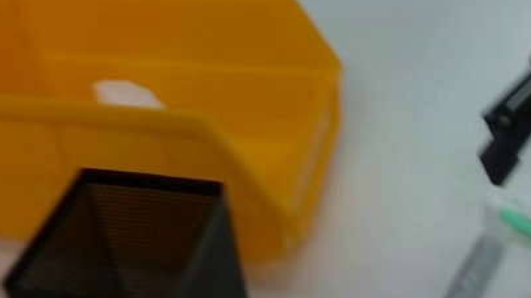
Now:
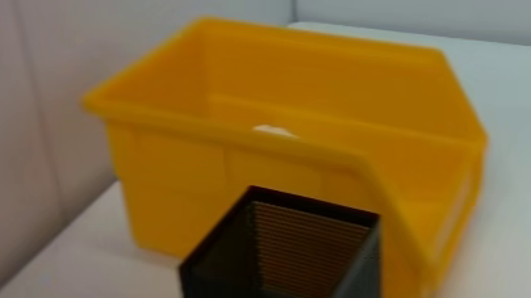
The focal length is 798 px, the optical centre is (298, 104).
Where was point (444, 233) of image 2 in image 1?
[305, 177]
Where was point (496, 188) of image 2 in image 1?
[359, 110]
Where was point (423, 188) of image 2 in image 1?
[284, 124]
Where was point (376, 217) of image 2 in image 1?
[220, 185]
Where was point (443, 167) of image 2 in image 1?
[301, 101]
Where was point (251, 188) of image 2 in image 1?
[83, 171]
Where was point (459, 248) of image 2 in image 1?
[326, 182]
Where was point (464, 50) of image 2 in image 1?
out of view
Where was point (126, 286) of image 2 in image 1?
out of view
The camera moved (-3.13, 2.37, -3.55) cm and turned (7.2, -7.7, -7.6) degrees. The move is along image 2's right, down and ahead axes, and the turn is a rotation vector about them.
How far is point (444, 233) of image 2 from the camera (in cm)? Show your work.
In image 1: (305, 177)
Lens distortion: small
Without the rotation = (305, 177) rotated by (-7.2, 7.7, 7.6) degrees = (397, 288)
Disparity in y = 288 - 233 = 55 px
Pixels from centre = 288 - 104 = 184 px
Depth = (focal length * move down - pixels from centre * move ahead) / disparity = (798 * 2.37 - 184 * (-3.55)) / 55 = (1891.26 - (-653.2)) / 55 = 2544.46 / 55 = 46.3 cm
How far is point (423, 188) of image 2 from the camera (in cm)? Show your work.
In image 1: (284, 124)
Lens distortion: small
Without the rotation = (284, 124) rotated by (-7.2, 7.7, 7.6) degrees = (383, 231)
Disparity in y = 231 - 188 = 43 px
Pixels from centre = 231 - 104 = 127 px
Depth = (focal length * move down - pixels from centre * move ahead) / disparity = (798 * 2.37 - 127 * (-3.55)) / 43 = (1891.26 - (-450.85)) / 43 = 2342.11 / 43 = 54.5 cm
